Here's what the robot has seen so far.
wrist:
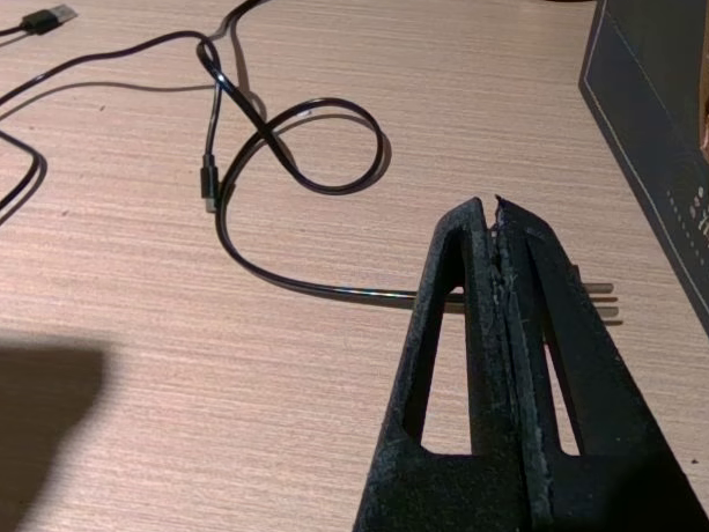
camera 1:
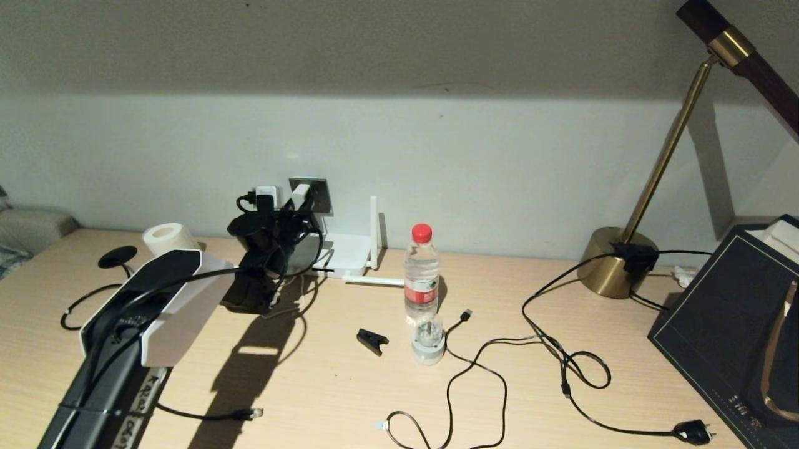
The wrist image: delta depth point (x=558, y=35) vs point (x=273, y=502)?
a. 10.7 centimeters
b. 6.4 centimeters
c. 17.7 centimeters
c. 17.7 centimeters
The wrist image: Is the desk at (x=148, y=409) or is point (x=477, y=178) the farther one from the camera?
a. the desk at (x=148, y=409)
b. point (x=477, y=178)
b. point (x=477, y=178)
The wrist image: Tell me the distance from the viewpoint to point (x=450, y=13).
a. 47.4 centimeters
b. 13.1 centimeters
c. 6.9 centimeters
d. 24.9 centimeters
a. 47.4 centimeters
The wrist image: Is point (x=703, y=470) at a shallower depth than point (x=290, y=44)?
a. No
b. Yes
b. Yes
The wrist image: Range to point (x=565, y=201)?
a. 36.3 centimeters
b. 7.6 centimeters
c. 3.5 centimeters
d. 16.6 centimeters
a. 36.3 centimeters
